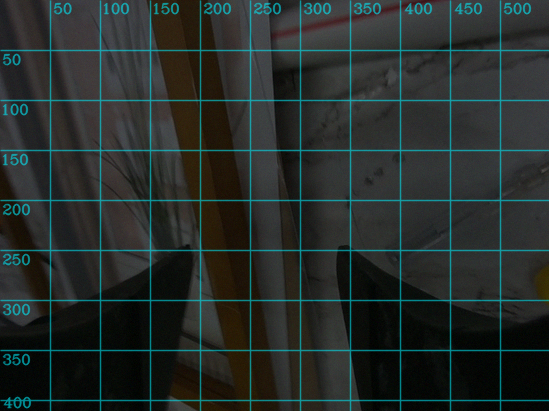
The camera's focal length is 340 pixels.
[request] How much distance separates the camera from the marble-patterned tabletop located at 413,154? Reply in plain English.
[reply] The image puts the marble-patterned tabletop located at 413,154 at a depth of 15.9 cm.
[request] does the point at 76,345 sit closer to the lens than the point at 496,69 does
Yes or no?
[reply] yes
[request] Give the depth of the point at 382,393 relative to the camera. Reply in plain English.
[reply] The depth at the point at 382,393 is 8.5 cm.
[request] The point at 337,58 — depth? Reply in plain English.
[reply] Measured from the camera, the point at 337,58 is 15.3 cm away.
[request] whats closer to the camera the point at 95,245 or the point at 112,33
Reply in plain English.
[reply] Depth-wise, of the point at 95,245 and the point at 112,33, the nearer is the point at 112,33.
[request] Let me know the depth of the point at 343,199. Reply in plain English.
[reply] Relative to the camera, the point at 343,199 sits at a depth of 18.4 cm.
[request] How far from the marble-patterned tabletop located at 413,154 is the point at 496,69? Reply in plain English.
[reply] A string stretched from the point at 496,69 to the marble-patterned tabletop located at 413,154 would measure 4.6 cm.
